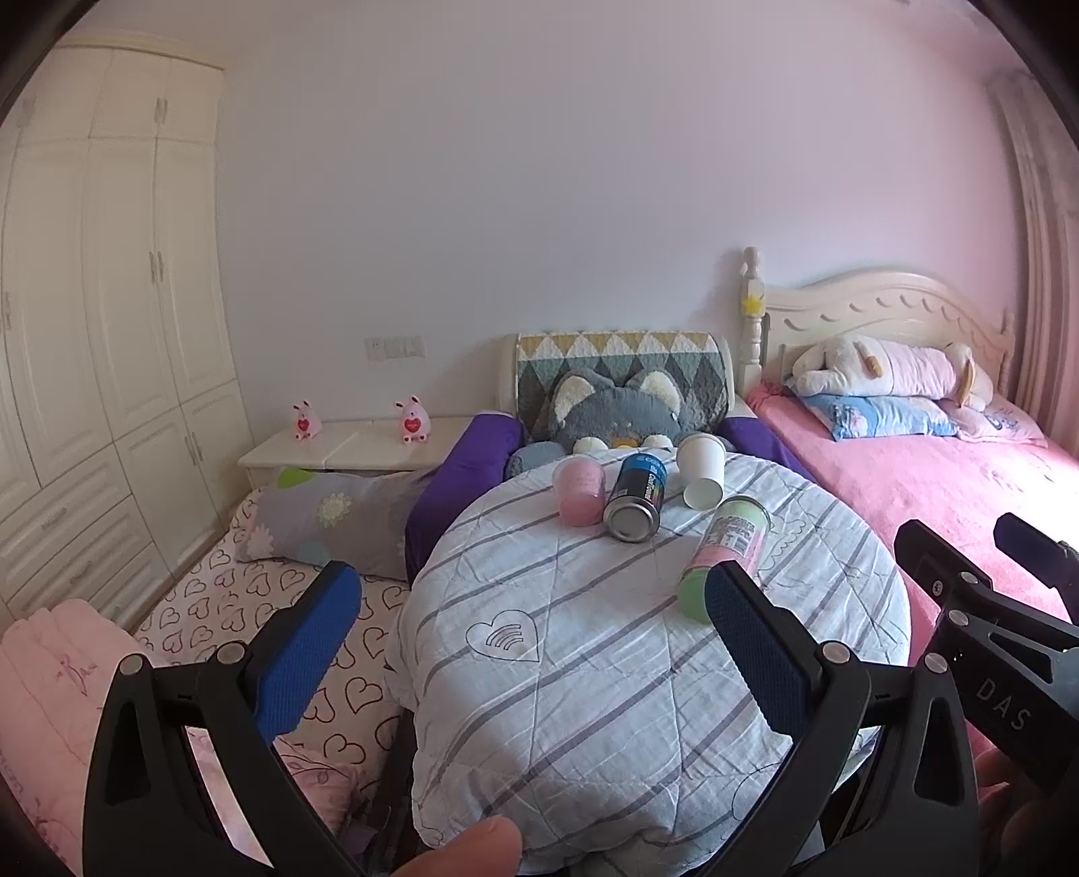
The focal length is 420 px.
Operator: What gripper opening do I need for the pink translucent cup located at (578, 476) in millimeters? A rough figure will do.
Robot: Just about 60mm.
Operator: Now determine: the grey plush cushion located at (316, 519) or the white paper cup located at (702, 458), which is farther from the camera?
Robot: I'd go with the grey plush cushion.
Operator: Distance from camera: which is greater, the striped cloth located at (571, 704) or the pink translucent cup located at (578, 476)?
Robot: The pink translucent cup.
